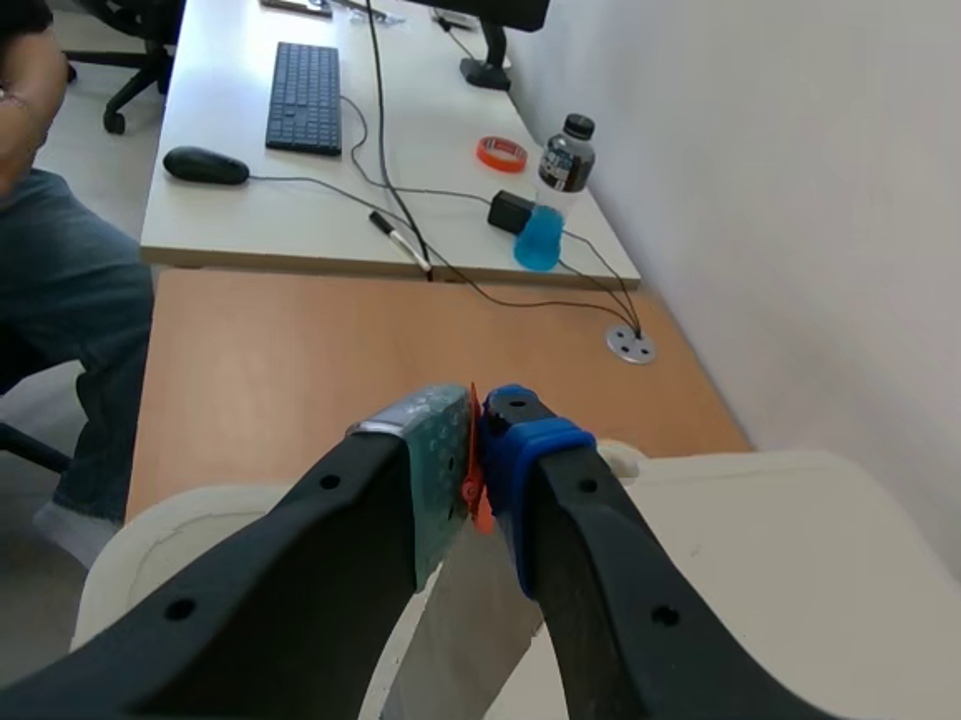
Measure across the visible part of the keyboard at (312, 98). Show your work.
True size ≈ 11.1 cm
Endpoints: (270, 94), (340, 102)
Size in the image = sqrt((340 - 270)^2 + (102 - 94)^2) = 70 px
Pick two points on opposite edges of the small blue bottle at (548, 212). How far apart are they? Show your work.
True size ≈ 22.6 cm
Endpoints: (527, 268), (585, 116)
Size in the image = sqrt((585 - 527)^2 + (268 - 116)^2) = 163 px
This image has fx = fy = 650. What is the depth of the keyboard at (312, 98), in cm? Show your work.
Depth = focal length * true size / size in the image = 650 * 11.1 / 70 = 103.1 cm
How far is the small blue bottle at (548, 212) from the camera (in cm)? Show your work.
Depth = focal length * true size / size in the image = 650 * 22.6 / 163 = 90.1 cm
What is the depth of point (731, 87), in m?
0.854
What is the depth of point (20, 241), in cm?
89.0
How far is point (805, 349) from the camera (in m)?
0.759
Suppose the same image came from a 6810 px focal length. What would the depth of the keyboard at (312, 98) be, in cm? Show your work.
Depth = focal length * true size / size in the image = 6810 * 11.1 / 70 = 1079.9 cm
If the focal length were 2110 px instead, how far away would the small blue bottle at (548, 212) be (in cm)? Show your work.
Depth = focal length * true size / size in the image = 2110 * 22.6 / 163 = 292.6 cm
